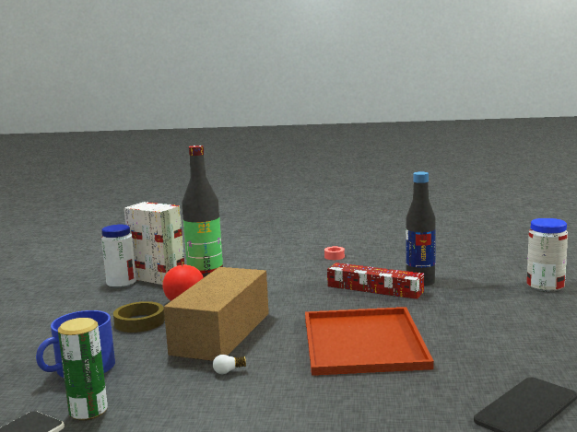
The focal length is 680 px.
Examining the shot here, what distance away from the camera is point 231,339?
1142mm

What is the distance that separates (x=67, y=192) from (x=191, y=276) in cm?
139.5

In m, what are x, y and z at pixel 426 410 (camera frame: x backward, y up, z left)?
(-0.936, -0.266, -0.188)

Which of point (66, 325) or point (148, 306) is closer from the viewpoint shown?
point (66, 325)

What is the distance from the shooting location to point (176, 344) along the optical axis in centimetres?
112.9

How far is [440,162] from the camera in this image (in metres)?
2.834

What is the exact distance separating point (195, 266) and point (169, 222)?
12.0 cm

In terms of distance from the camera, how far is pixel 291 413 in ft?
3.097

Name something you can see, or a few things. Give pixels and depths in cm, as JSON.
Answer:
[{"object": "jar", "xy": [118, 256], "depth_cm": 145.8}, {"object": "box", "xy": [216, 313], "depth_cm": 108.8}]

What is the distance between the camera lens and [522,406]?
918 mm

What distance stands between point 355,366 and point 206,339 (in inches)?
9.64

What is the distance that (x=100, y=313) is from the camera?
113.4cm

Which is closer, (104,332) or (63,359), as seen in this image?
(63,359)

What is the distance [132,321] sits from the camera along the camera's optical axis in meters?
1.237

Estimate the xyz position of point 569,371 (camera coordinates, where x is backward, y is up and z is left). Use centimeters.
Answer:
(-102.5, -23.3, -42.1)

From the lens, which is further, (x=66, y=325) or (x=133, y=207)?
(x=133, y=207)

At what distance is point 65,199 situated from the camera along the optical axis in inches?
95.67

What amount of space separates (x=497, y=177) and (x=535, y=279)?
119.3 cm
